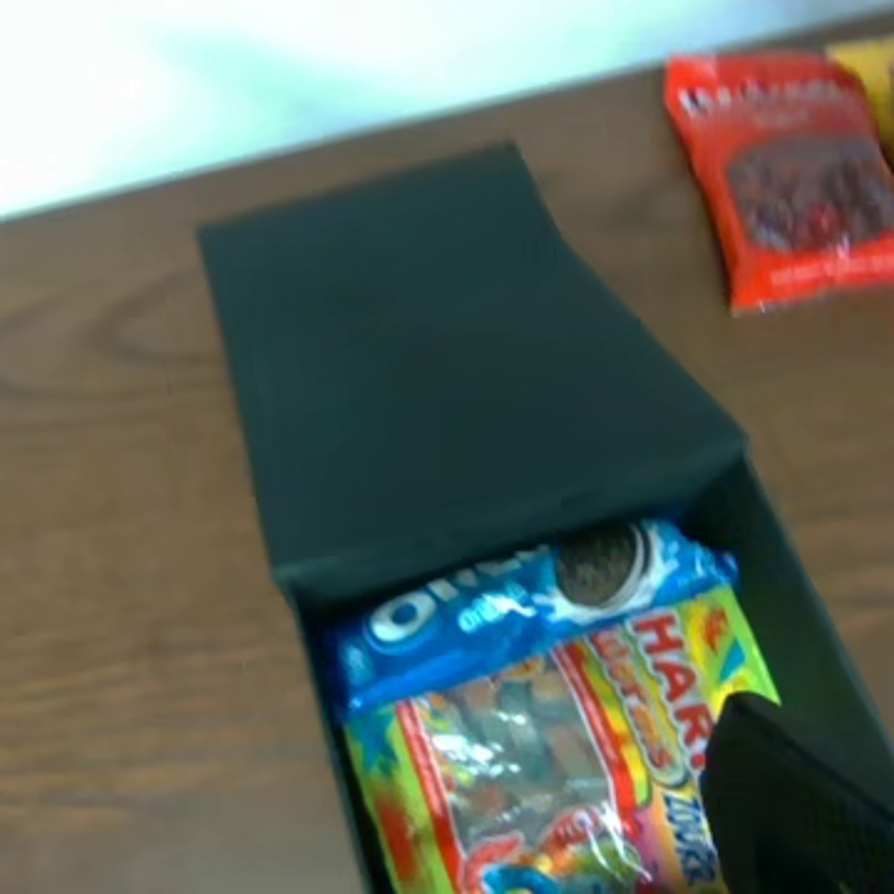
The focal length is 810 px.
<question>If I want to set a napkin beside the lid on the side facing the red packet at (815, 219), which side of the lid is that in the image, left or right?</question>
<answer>Right.</answer>
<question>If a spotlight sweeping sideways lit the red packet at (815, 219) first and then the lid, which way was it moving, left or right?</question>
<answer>Left.</answer>
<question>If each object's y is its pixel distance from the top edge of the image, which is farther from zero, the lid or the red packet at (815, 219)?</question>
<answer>The lid.</answer>
